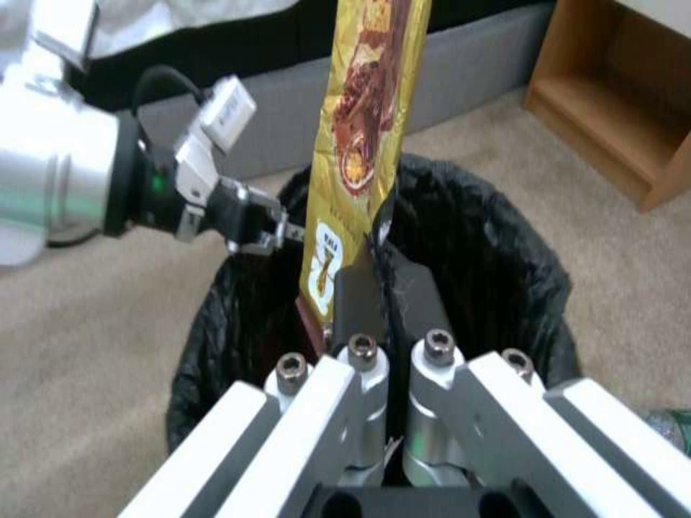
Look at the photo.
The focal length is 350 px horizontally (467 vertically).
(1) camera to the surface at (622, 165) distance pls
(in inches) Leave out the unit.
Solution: 33.9
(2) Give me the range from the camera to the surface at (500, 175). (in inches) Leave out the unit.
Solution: 35.2
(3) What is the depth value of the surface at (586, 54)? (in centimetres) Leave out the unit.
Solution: 104.1
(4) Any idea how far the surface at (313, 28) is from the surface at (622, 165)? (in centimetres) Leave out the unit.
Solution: 77.9
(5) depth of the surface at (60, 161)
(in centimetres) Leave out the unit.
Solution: 21.3
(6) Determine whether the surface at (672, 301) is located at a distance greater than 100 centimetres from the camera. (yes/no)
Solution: No
